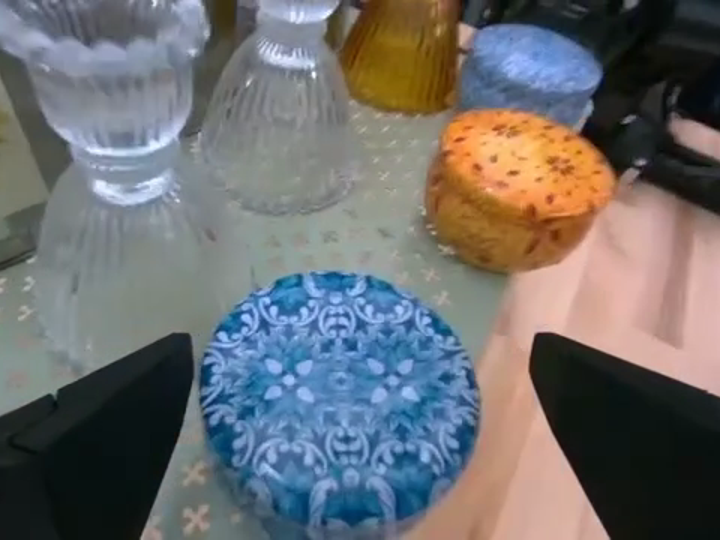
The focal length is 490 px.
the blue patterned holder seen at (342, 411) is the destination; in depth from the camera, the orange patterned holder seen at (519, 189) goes closer
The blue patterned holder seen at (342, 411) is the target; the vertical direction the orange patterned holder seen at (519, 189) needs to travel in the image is down.
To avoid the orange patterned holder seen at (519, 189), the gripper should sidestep left.
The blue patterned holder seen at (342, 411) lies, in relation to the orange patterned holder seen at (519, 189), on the left side of it in the image.
